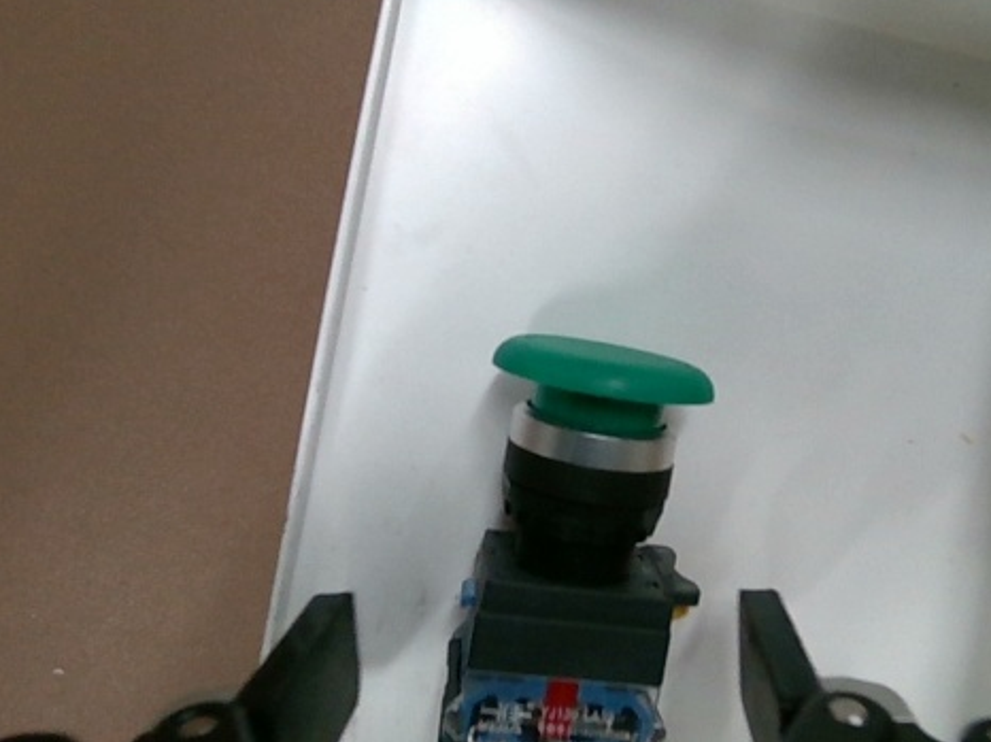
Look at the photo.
> If the end effector should aim straight at the green-capped button @ (573, 528), what in-plane move is needed? Give it in m. Answer in JSON. Positive means right and up.
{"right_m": 0.006, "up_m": 0.029}
